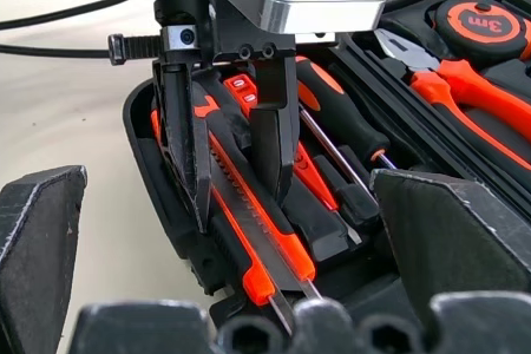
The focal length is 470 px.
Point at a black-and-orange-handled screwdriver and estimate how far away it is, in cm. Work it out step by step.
Pixel: (328, 104)
Edge pixels: (324, 131), (354, 104)
Size in pixels = √((354 - 324)² + (131 - 104)²) = 40 px
Actual size ≈ 2.2 cm
Distance from the camera = focal length · actual size / size in pixels = 470 · 2.2 / 40 = 25.9 cm
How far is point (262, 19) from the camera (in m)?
0.122
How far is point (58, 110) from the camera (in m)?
0.301
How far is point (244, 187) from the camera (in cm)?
21.8
